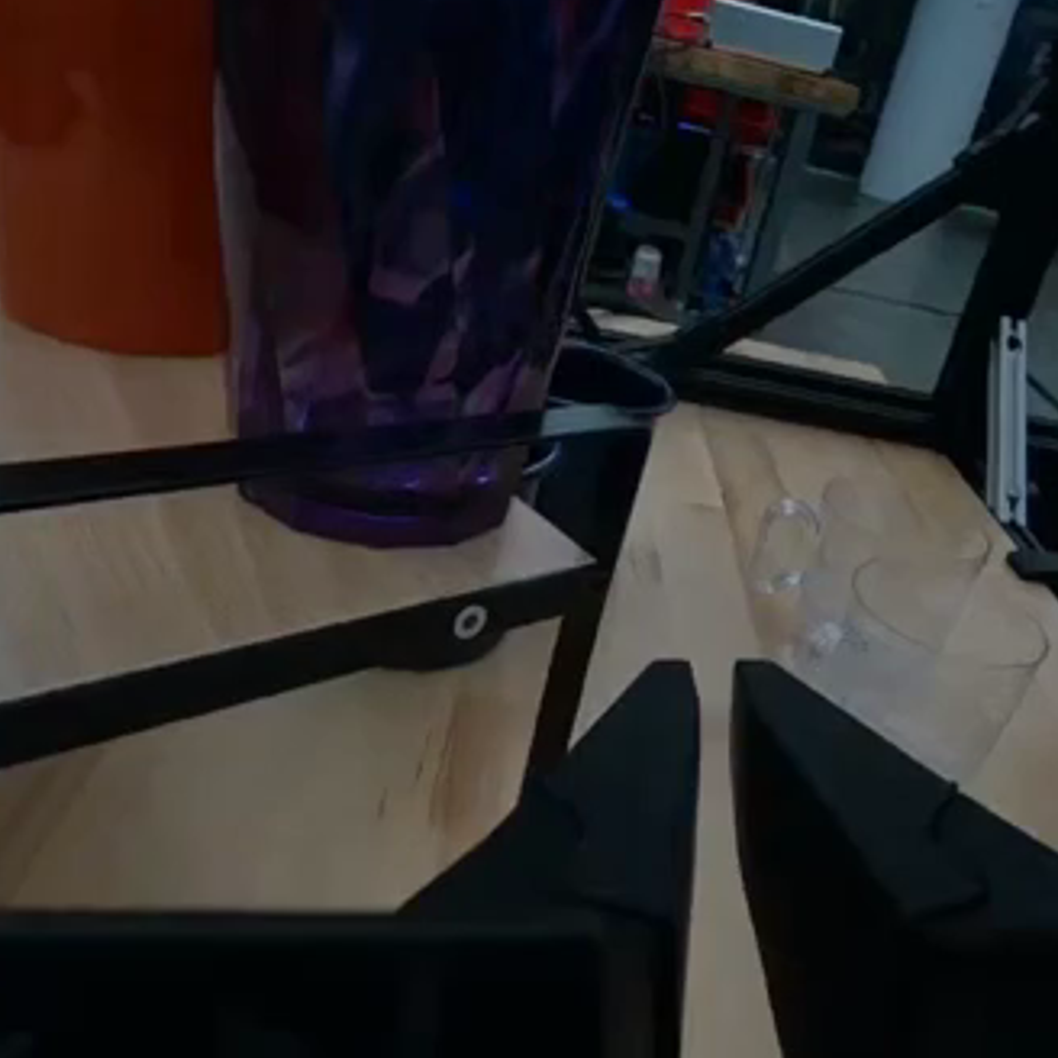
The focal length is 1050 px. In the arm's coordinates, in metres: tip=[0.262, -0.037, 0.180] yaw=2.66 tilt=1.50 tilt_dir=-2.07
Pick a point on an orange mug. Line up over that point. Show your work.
Orange mug: pixel (79, 24)
Spot straight below the gripper: (631, 1026)
Offset right in the picture ≈ -0.141 m
Offset up in the picture ≈ 0.153 m
Picture right, in the arm's axes = (cos(yaw), sin(yaw)) = (cos(2.66), sin(2.66)) = (-0.886, 0.463)
Picture up, in the arm's axes = (-sin(yaw), cos(yaw)) = (-0.463, -0.886)
Move = offset right × picture right + offset up × picture up = -0.141 × (-0.886, 0.463) + 0.153 × (-0.463, -0.886) = (0.054, -0.201) m
Target = tip + move = (0.262, -0.037) + (0.054, -0.201) = (0.316, -0.238) m
Distance to move = √(0.054² + (-0.201)²) = 0.208 m
Lined up already (within 0.02 m)? 0.208 ≥ 0.02, so no
